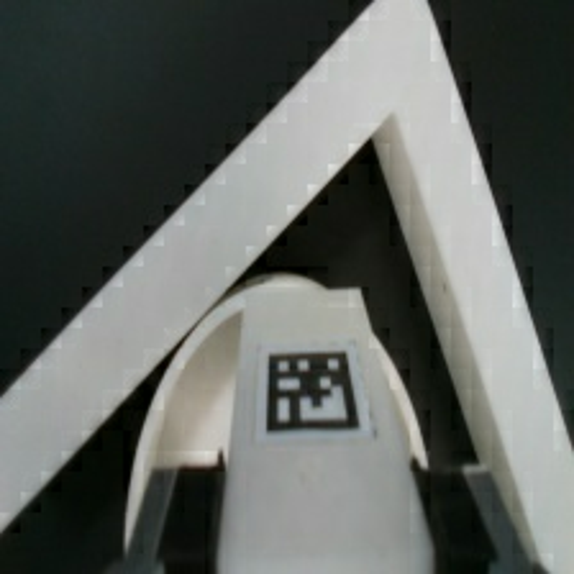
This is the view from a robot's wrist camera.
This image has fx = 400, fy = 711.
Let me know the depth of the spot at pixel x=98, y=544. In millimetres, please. roughly 161 millimetres
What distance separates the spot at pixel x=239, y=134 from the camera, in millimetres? roughly 159 millimetres
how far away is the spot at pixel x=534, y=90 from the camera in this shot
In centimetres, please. roughly 16.4 centimetres
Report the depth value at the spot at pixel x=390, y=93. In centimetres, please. roughly 13.2 centimetres
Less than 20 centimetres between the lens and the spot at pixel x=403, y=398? yes
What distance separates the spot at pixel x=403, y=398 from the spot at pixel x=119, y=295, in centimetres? roughly 9.6 centimetres
